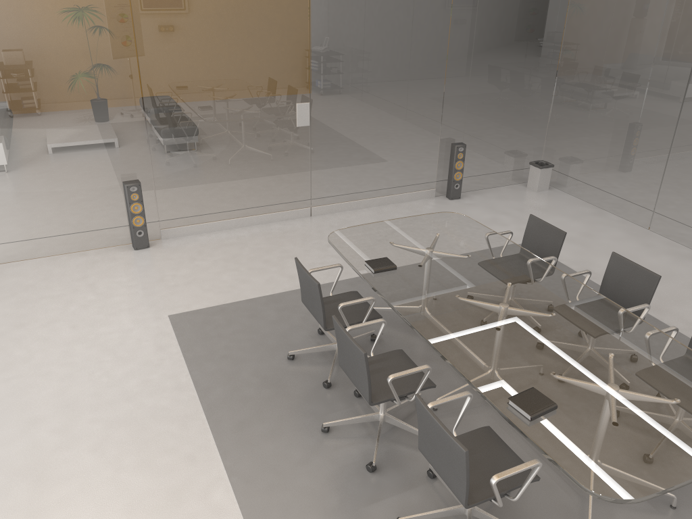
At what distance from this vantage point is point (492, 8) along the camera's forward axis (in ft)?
22.7

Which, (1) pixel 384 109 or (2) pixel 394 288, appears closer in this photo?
(2) pixel 394 288

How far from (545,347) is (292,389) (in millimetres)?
1737

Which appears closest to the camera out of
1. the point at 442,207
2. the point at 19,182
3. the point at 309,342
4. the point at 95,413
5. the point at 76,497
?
the point at 76,497

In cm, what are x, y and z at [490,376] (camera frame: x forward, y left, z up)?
(319, -77, -62)

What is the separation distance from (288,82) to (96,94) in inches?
73.6

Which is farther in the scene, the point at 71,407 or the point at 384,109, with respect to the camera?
the point at 384,109

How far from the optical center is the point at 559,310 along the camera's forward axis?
382 centimetres

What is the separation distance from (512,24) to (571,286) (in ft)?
14.0

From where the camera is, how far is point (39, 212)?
575 cm

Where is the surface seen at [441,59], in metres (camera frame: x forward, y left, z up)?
(6.90, -1.10, 2.31)

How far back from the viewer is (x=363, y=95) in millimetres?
6678

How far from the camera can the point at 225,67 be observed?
5916 mm

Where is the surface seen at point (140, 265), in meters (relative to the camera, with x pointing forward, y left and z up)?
(5.83, 2.00, -0.06)

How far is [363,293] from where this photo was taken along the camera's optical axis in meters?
5.41

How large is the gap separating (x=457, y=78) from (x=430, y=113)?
51cm

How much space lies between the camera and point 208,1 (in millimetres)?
5601

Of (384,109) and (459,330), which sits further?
(384,109)

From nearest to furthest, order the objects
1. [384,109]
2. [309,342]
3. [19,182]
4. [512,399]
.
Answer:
[512,399]
[309,342]
[19,182]
[384,109]

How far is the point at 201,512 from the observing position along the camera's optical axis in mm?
3249

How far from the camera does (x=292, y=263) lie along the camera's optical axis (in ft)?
19.4

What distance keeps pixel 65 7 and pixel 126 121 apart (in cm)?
108

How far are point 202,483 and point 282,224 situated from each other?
376 cm
